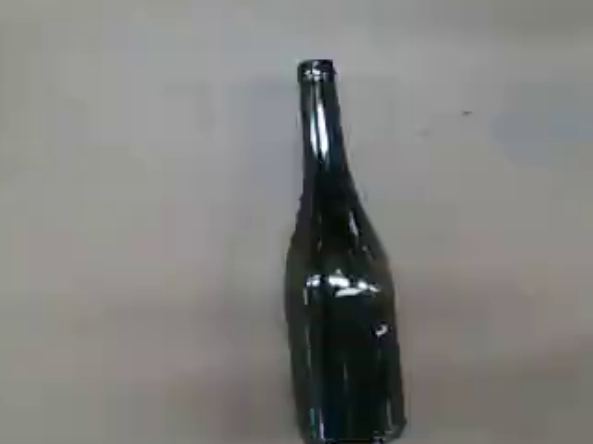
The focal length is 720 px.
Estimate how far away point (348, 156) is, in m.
0.591
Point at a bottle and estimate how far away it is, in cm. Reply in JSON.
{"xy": [341, 296], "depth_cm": 52.8}
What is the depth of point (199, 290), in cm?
60.6
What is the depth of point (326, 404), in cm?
54.0
